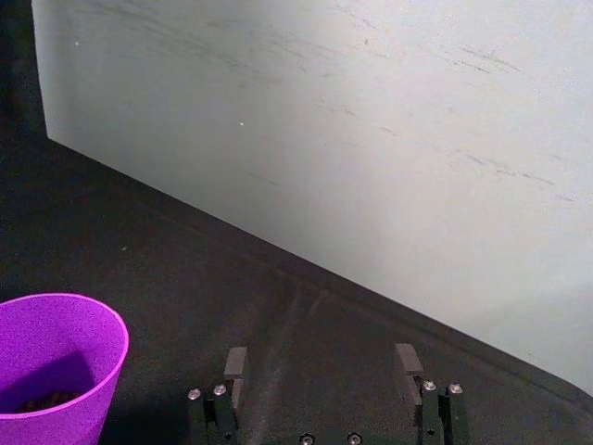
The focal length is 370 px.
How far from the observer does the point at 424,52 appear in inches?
22.41

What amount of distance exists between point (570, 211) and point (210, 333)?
0.594m

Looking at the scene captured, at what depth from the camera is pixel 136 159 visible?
0.822 m

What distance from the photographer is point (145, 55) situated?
0.722m

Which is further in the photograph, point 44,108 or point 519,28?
point 44,108

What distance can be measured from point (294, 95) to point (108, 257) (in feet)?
1.469

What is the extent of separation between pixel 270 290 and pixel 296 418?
0.132 meters

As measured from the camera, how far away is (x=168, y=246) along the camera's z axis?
375 mm

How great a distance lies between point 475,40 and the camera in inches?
21.35

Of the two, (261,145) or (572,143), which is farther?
(261,145)

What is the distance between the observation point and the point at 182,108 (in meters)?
0.737

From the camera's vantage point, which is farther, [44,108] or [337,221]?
[44,108]

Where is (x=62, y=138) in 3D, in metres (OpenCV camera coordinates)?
(-0.564, -0.204, 0.874)

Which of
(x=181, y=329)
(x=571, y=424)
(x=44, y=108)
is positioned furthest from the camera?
(x=44, y=108)

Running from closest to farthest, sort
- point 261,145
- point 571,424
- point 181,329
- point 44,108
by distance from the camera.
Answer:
point 181,329 → point 571,424 → point 261,145 → point 44,108

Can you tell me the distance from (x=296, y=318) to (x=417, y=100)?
43.4 centimetres

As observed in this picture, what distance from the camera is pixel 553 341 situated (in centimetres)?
66.6

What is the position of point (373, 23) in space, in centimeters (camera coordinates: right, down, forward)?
(12.4, -31.8, 57.8)

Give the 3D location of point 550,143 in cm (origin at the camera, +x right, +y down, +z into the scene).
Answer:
(39.3, -12.3, 55.7)

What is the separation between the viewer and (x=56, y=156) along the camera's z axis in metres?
0.451

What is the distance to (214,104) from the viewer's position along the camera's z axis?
712mm

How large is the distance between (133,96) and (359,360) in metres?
0.710

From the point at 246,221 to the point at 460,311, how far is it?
0.470m
